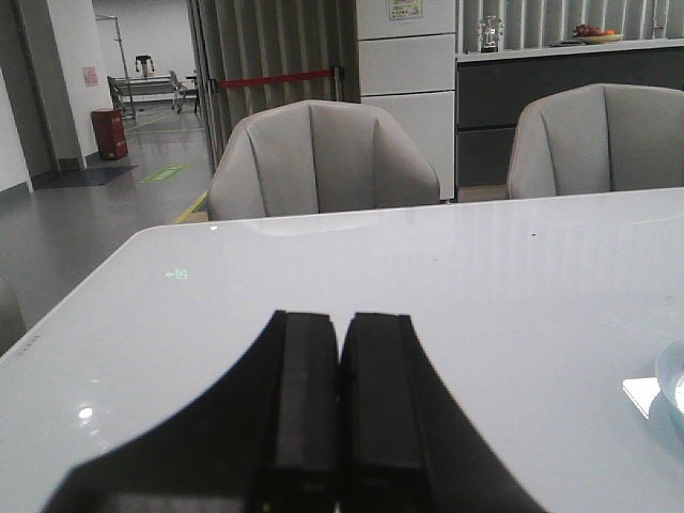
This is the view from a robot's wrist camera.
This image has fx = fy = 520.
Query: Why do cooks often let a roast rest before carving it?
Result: Resting helps the meat hold on to its juices, so less runs out when it is cut.
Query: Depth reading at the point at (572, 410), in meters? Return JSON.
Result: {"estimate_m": 0.393}
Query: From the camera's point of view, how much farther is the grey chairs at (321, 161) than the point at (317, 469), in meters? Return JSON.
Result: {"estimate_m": 1.106}
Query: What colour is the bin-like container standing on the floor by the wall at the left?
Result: It is red.
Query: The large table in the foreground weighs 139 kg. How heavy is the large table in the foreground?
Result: The table weighs 139 kg.
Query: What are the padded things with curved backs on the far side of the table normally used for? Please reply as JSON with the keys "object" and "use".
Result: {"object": "chair", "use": "sitting on"}
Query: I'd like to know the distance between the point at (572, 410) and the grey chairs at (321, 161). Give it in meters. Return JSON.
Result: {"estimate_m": 0.865}
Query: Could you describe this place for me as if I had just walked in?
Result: A large, pale, glossy table fills the foreground, with two upholstered chairs on its far side and the dark gripper reaching in from below. Behind them are white cabinets, a dark counter with a plate of food on it, and grey curtains. On the left, a grey floor leads back to another area with a table in the distance.
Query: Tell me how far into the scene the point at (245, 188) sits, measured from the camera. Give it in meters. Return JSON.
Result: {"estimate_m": 1.097}
